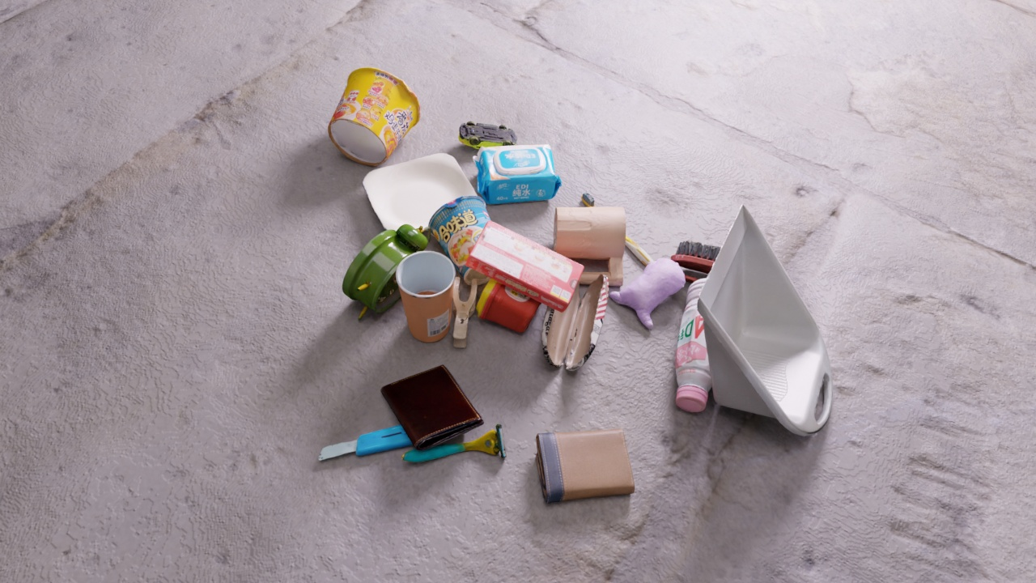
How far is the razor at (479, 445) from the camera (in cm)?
94.2
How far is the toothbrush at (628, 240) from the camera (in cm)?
119.4
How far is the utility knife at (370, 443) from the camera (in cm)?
95.3
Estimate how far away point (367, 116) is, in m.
1.192
